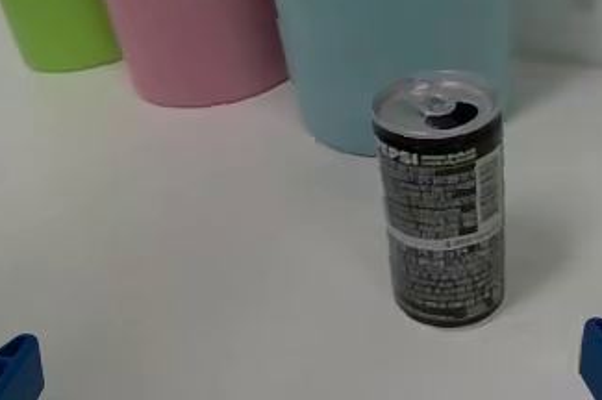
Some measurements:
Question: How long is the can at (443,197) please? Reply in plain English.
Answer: 113 millimetres or so.

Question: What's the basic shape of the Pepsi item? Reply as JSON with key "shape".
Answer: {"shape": "cylinder"}

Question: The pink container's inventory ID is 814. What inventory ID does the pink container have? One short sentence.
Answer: The pink container's inventory ID is 814.

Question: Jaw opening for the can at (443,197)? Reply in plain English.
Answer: Just about 49 millimetres.

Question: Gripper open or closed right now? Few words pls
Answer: Open, fingers wide apart

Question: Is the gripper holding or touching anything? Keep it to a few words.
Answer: Nothing

